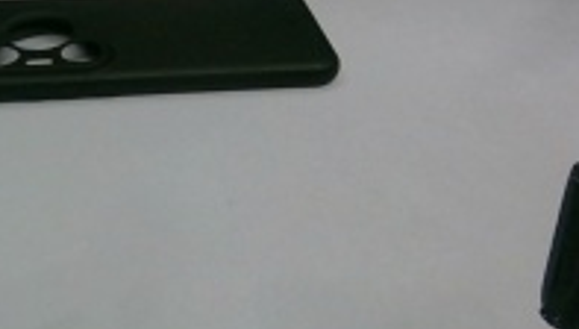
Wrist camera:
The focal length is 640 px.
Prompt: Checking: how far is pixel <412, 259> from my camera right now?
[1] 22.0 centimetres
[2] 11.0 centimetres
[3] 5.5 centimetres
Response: 1

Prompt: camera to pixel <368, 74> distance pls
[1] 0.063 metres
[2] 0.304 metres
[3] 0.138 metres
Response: 2

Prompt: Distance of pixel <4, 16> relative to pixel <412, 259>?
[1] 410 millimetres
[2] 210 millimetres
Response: 2

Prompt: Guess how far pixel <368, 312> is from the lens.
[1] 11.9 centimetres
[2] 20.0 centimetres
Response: 2

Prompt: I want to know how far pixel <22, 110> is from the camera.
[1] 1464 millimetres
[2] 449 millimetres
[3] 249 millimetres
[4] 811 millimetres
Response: 3

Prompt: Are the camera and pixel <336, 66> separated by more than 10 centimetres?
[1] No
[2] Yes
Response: 2

